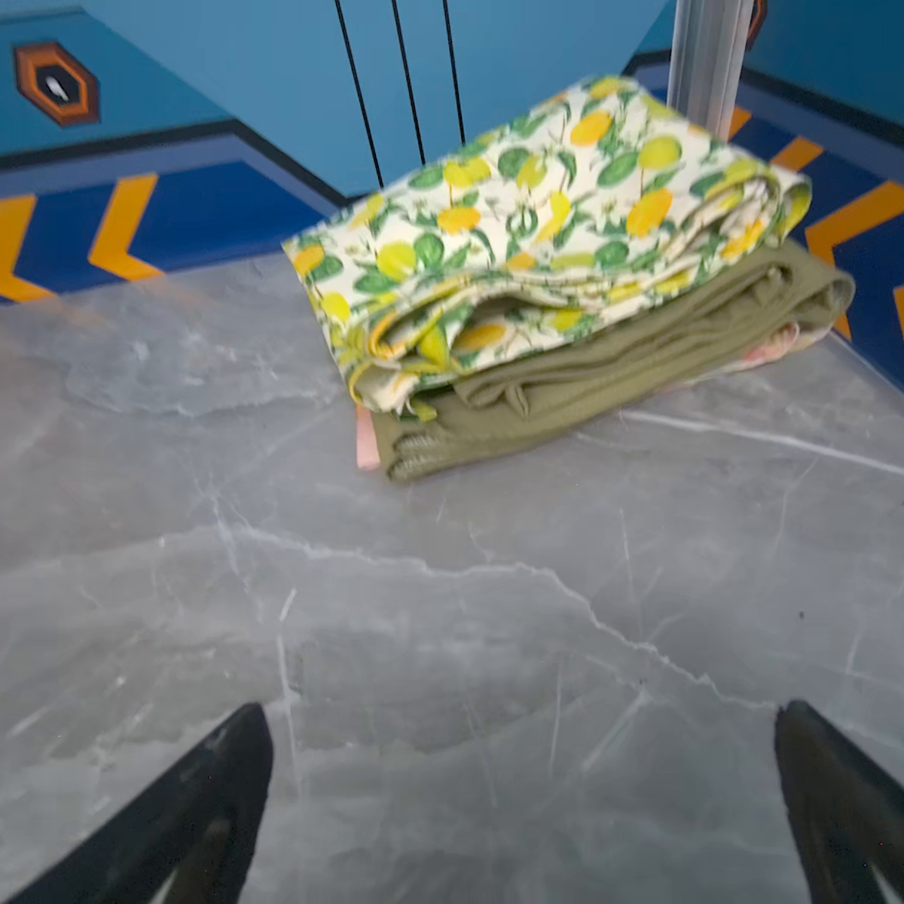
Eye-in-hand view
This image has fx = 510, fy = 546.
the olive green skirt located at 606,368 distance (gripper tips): 16.0 cm.
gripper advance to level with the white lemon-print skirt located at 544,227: 22.0 cm.
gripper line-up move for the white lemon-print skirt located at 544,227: 1.5 cm right, then 6.0 cm up.
